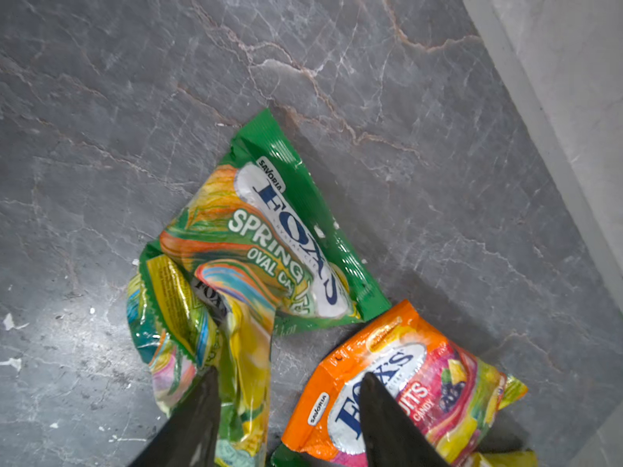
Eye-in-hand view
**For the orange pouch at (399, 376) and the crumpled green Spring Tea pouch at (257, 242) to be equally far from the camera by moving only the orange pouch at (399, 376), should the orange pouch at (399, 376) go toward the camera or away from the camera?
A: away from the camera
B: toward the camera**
B

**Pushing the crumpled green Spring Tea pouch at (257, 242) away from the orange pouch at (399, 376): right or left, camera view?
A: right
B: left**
B

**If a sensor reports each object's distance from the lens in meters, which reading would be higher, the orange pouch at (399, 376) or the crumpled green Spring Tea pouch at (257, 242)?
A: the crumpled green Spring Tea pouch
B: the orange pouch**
B

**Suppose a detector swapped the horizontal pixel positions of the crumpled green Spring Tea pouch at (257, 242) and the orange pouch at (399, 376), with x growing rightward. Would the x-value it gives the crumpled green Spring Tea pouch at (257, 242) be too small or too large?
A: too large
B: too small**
A

